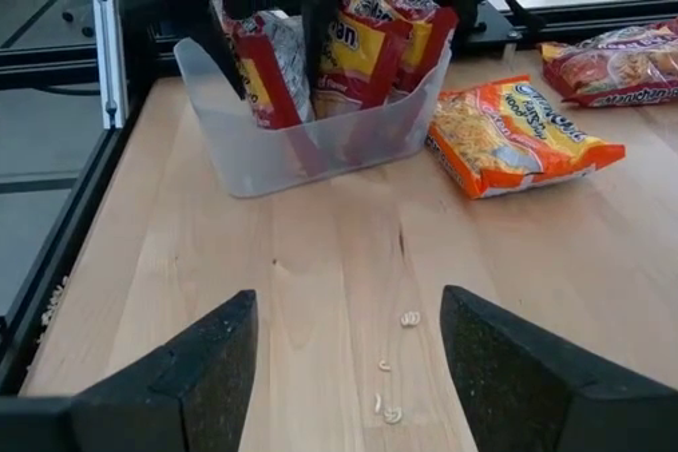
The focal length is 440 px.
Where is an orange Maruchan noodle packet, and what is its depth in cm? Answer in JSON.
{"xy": [367, 42], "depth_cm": 30.9}
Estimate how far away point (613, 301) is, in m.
0.255
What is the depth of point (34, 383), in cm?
24.3
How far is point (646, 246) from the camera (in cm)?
28.3
